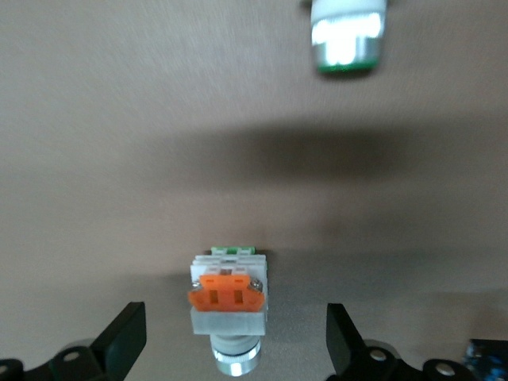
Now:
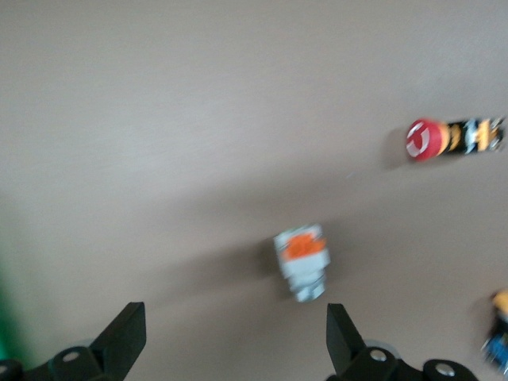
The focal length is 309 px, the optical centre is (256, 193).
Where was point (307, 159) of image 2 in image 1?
out of view
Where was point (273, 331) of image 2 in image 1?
[247, 159]
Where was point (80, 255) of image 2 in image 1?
out of view
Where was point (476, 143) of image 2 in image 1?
out of view
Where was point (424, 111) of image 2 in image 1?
out of view
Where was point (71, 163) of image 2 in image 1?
out of view
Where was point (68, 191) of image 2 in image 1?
out of view
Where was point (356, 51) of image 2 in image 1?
out of view
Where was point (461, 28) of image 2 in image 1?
out of view
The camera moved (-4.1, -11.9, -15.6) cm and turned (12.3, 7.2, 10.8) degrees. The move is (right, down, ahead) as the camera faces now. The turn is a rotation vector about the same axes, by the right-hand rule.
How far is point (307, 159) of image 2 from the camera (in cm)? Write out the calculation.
In image 1: out of view, so can't triangulate
Estimated depth: about 29.0 cm
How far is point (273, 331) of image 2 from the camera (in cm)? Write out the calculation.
In image 1: (247, 159)
Lens distortion: small
Without the rotation = (247, 159) rotated by (-12.3, -7.2, -10.8) degrees = (208, 231)
Disparity in y = 231 - 331 = -100 px
Pixels from centre = 231 - 193 = 38 px
Depth = (focal length * move down - pixels from centre * move ahead) / disparity = (309 * (-11.9) - 38 * (-15.6)) / (-100) = (-3677.1 - (-592.8)) / (-100) = -3084.3 / (-100) = 30.8 cm
